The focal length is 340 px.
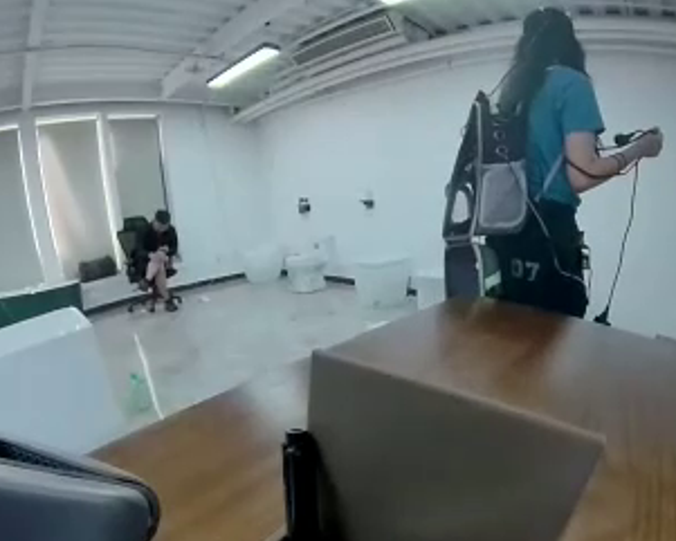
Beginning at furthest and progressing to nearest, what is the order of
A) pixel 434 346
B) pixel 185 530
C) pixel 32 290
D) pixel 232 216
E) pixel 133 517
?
pixel 232 216
pixel 32 290
pixel 434 346
pixel 185 530
pixel 133 517

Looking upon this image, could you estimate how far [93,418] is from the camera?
1261 mm

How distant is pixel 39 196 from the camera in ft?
10.631

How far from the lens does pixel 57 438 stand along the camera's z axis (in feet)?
3.739

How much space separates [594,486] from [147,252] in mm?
3941

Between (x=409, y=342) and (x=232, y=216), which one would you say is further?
(x=232, y=216)

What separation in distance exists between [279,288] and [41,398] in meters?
3.209

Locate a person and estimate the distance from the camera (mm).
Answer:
[544,173], 907 mm

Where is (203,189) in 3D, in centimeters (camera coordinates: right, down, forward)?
(-175.2, -113.3, 447.7)

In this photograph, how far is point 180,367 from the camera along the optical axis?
2.206 metres

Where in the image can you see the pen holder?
(450, 463)

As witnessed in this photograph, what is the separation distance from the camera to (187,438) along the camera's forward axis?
0.289 m

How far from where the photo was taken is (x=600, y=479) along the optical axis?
0.217m

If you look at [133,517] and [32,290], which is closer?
[133,517]

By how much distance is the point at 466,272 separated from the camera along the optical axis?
3.427 feet

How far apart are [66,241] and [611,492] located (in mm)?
4771

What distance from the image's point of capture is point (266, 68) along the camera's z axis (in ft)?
12.246

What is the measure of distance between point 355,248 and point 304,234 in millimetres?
872

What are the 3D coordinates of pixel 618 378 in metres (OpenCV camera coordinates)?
(0.420, 0.129, 0.409)
